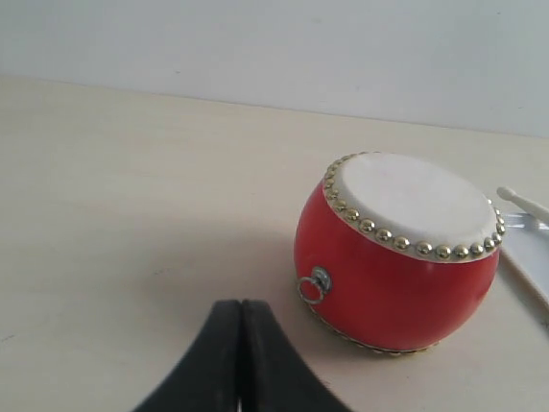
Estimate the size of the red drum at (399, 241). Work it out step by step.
Actual size ~ 14.4 cm
Opposite edges: (354, 341), (434, 164)
Apparent size = sqrt((434 - 354)**2 + (341 - 164)**2) = 194 px
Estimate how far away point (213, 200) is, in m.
0.473
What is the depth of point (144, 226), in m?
0.424
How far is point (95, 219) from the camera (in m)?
0.422
